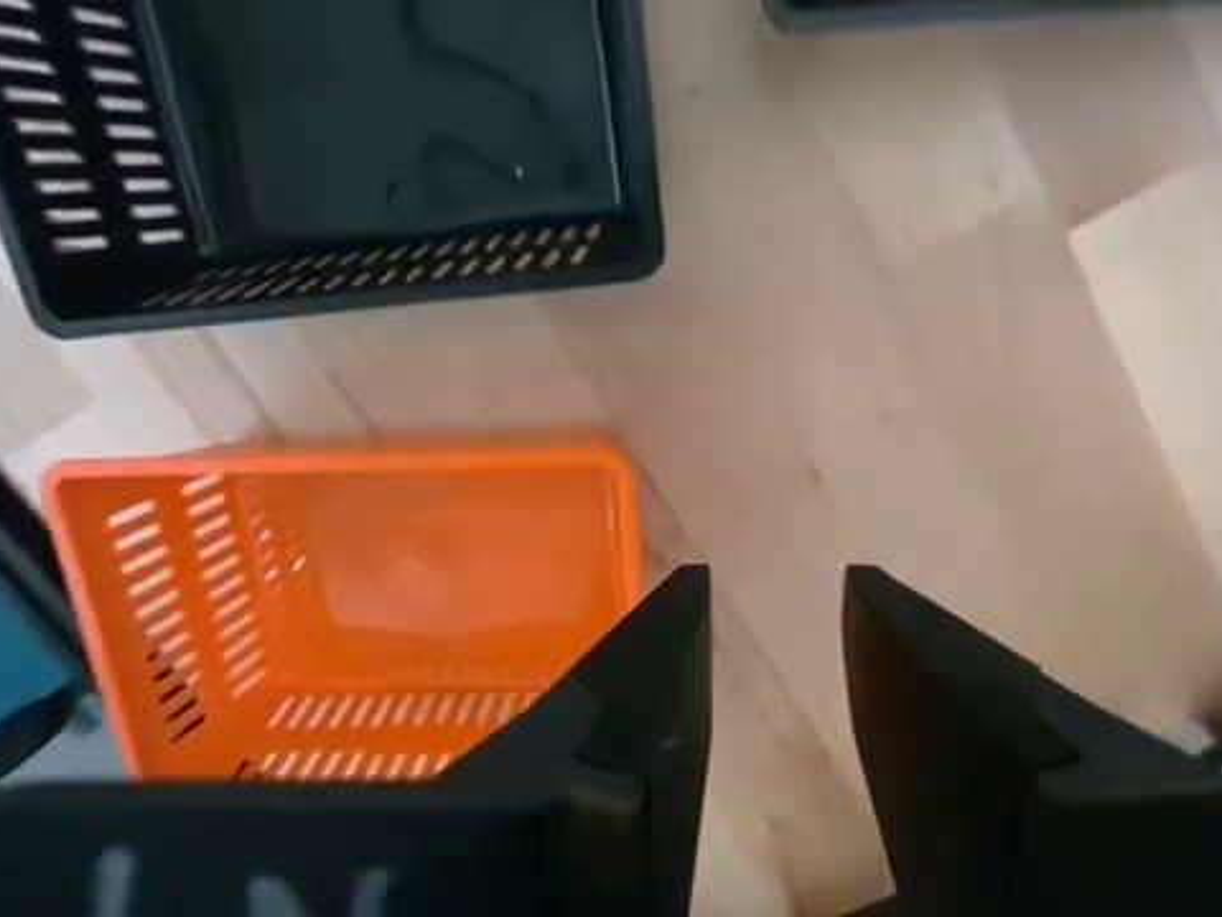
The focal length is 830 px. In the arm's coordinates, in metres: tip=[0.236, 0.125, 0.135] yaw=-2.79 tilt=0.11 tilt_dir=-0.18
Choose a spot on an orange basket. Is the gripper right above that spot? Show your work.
Orange basket: pixel (347, 599)
Where the gripper would land: (791, 377)
Gap right in the image: about -0.143 m
Gap up in the image: about -0.077 m
Image right, in the arm's axes = (cos(yaw), sin(yaw)) = (cos(-2.79), sin(-2.79)) = (-0.939, -0.344)
Image up, in the arm's axes = (-sin(yaw), cos(yaw)) = (0.344, -0.939)
Move = gap right * image right + gap up * image up = -0.143 * (-0.939, -0.344) + (-0.077) * (0.344, -0.939) = (0.108, 0.121) m
Target = tip + move = (0.236, 0.125) + (0.108, 0.121) = (0.344, 0.246) m
Length of the move = sqrt(0.108^2 + 0.121^2) = 0.162 m
Lined up (within 0.02 m)? 0.162 >= 0.02, so no
